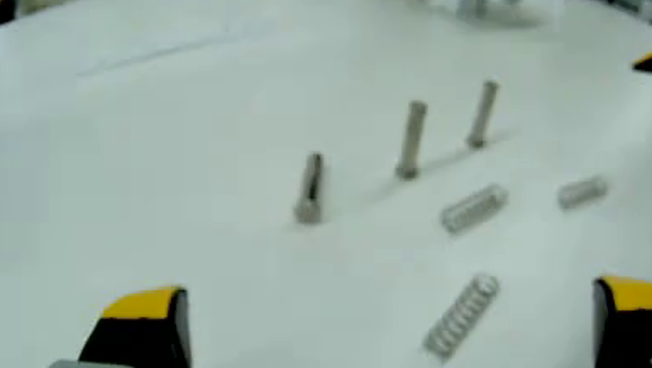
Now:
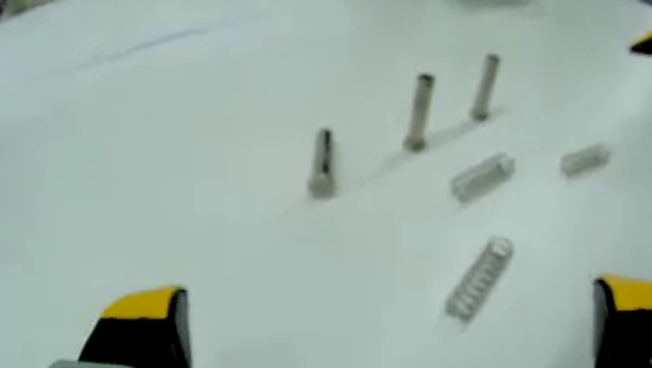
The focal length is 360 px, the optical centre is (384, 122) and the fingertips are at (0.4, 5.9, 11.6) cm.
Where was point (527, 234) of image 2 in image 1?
[517, 269]
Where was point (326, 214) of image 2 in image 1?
[312, 241]
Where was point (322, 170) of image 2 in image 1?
[309, 197]
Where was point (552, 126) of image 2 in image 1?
[551, 155]
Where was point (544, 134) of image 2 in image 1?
[542, 164]
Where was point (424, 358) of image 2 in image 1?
out of view
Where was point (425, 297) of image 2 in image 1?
[406, 331]
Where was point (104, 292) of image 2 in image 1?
[102, 295]
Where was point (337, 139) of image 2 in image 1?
[328, 164]
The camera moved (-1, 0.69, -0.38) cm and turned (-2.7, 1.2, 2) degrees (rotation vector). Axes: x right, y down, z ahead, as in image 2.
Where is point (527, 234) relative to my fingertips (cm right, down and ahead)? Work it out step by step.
Match in image 1: (517, 269)
Lens distortion: too large to triangulate
Depth by eye ≈ 20.5 cm
Right of the camera ≈ 9.0 cm
Down from the camera ≈ 7.0 cm
Offset = (right, down, depth) − fingertips = (9.0, 7.0, 20.5) − (0.4, 5.9, 11.6) = (8.6, 1.1, 8.9) cm
Would the fingertips close on that exact spot? no
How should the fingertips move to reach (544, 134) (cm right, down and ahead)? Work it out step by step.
Match in image 1: (542, 164)
Lens distortion: small
Without the rotation = (542, 164) rotated by (2.7, -1.2, -2) degrees = (534, 141)
Parallax in x = 534 − 544 = -10 px
Pixels from centre = 534 − 384 = 150 px
Depth = (focal length × move right − pixels from centre × move ahead) / parallax = (360 × (-1) − 150 × (-0.38)) / (-10) = (-360 − (-57)) / (-10) = -303 / (-10) = 30.3 cm
Right of the camera ≈ 14.5 cm
Down from the camera ≈ 1.1 cm
Offset = (right, down, depth) − fingertips = (14.5, 1.1, 30.3) − (0.4, 5.9, 11.6) = (14.1, -4.8, 18.7) cm
Would the fingertips close on that exact spot? no
